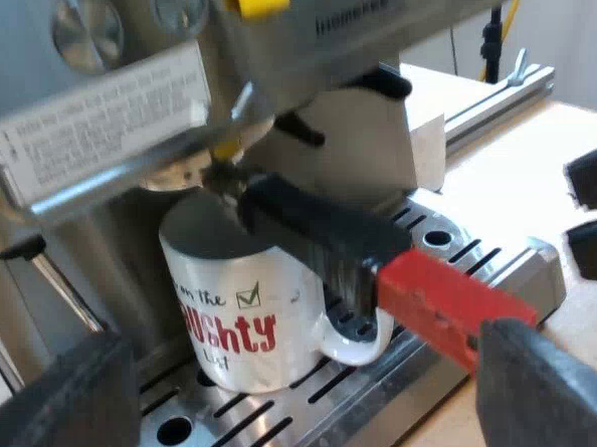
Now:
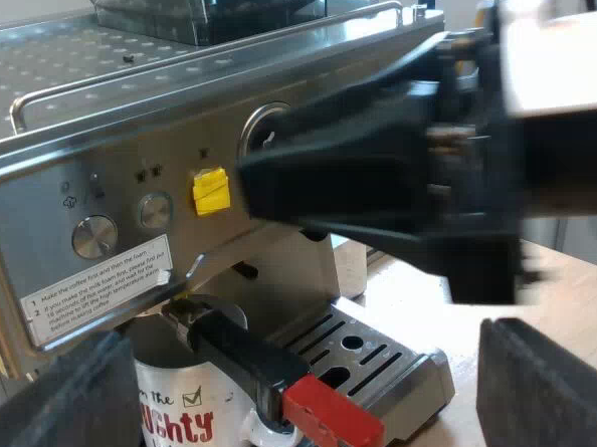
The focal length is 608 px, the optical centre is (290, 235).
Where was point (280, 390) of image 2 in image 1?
[374, 269]
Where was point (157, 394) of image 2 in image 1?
[204, 293]
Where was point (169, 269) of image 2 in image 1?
[206, 103]
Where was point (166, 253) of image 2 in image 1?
[200, 76]
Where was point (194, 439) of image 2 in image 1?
[253, 348]
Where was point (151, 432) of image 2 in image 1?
[201, 341]
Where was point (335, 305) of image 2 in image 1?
[412, 198]
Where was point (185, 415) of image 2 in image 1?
[241, 319]
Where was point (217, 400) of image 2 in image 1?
[280, 300]
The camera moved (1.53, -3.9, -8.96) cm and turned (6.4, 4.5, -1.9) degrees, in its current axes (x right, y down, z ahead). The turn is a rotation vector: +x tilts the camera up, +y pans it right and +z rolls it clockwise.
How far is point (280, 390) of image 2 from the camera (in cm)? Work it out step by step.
In image 1: (374, 269)
Lens distortion: small
Corrected for the turn = (374, 269) rotated by (-6.4, -4.5, 1.9) degrees = (324, 339)
Disparity in y = 339 - 390 = -51 px
Pixels from centre = 339 - 235 = 104 px
Depth = (focal length * move down - pixels from centre * move ahead) / disparity = (608 * (-3.9) - 104 * (-8.96)) / (-51) = (-2371.2 - (-931.84)) / (-51) = -1439.36 / (-51) = 28.2 cm
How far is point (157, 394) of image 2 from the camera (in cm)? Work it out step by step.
In image 1: (204, 293)
Lens distortion: small
Corrected for the turn = (204, 293) rotated by (-6.4, -4.5, 1.9) degrees = (150, 360)
Disparity in y = 360 - 394 = -34 px
Pixels from centre = 360 - 235 = 125 px
Depth = (focal length * move down - pixels from centre * move ahead) / disparity = (608 * (-3.9) - 125 * (-8.96)) / (-34) = (-2371.2 - (-1120)) / (-34) = -1251.2 / (-34) = 36.8 cm
